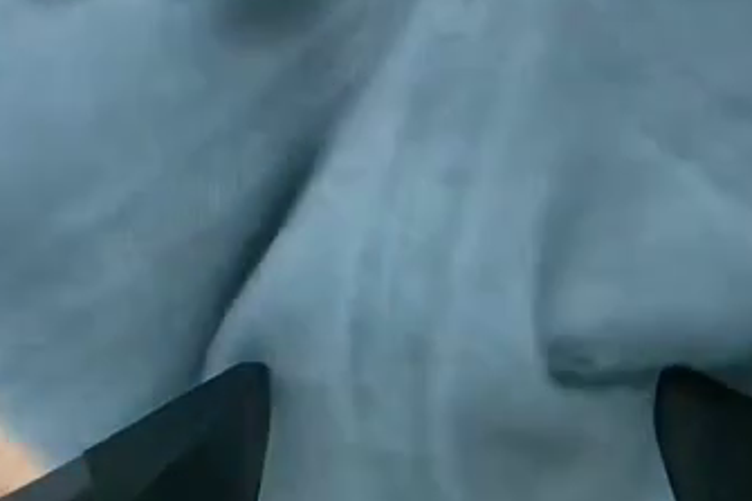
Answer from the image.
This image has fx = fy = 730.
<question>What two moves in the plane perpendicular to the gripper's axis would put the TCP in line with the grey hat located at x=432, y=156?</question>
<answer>It's 0.7 cm left and 3.4 cm up in the gripper's frame.</answer>
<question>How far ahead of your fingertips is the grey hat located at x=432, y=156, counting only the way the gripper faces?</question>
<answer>1.8 cm or so.</answer>
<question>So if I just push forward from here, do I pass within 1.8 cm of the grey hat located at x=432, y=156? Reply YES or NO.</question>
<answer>NO</answer>
